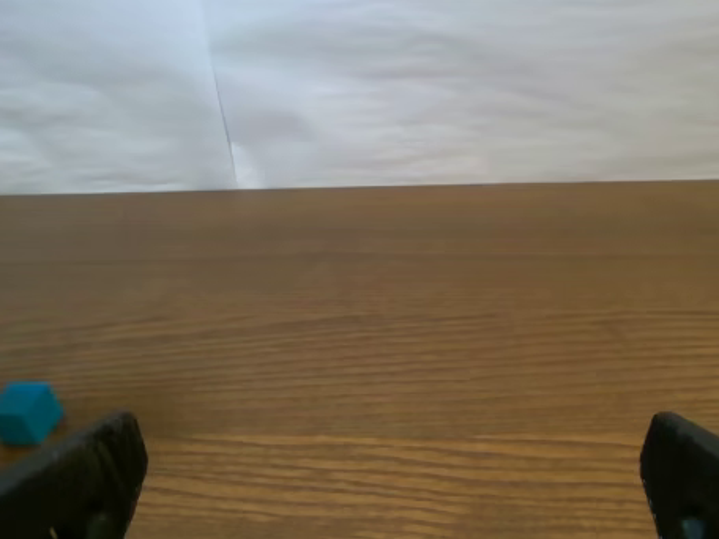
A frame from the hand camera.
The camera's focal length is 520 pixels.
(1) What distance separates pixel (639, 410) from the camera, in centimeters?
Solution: roughly 31.0 centimeters
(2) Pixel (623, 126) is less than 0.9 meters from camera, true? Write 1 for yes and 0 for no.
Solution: 1
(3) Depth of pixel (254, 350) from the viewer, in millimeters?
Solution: roughly 390 millimeters
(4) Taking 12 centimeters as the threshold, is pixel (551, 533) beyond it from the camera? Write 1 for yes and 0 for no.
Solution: 1
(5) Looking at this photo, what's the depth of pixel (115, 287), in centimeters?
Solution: roughly 48.1 centimeters
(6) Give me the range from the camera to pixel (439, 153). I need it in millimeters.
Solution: roughly 608 millimeters
